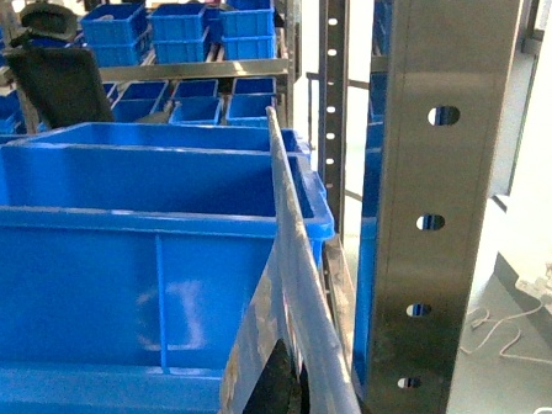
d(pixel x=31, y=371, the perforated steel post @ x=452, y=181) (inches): 15.7
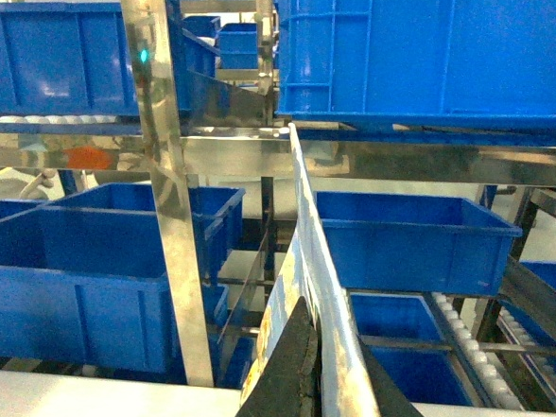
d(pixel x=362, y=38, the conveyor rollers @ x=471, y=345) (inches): 24.4
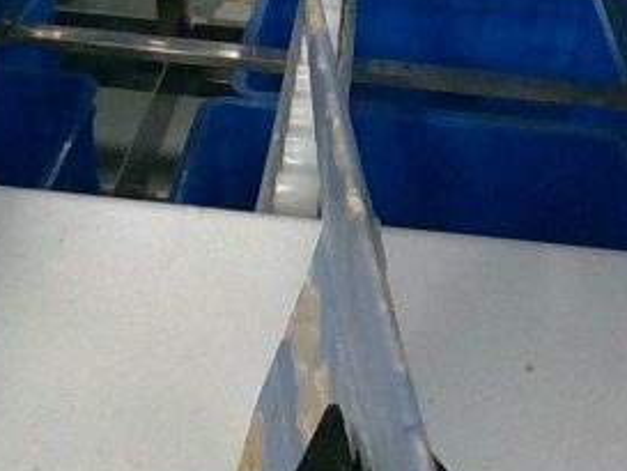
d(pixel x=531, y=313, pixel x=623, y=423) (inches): 1.9
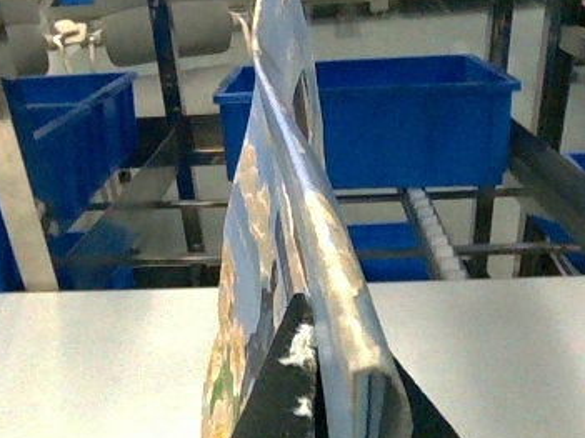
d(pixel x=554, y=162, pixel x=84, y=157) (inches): 28.5
